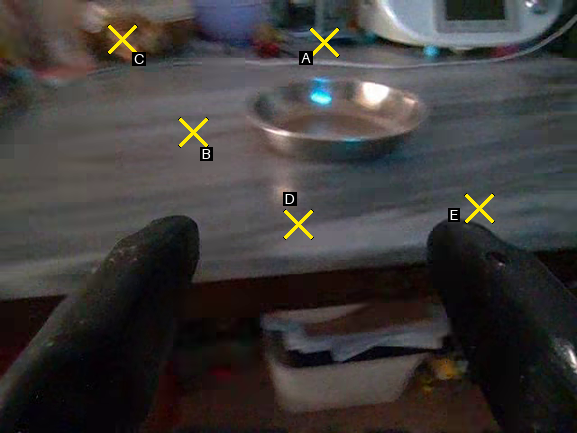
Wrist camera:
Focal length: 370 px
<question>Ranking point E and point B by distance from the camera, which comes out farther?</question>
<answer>Point B.</answer>
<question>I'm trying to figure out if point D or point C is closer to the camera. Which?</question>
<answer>Point D.</answer>
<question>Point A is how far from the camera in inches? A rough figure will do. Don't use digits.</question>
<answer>Twenty-four inches.</answer>
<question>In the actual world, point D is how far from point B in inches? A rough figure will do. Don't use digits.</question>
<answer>Six inches.</answer>
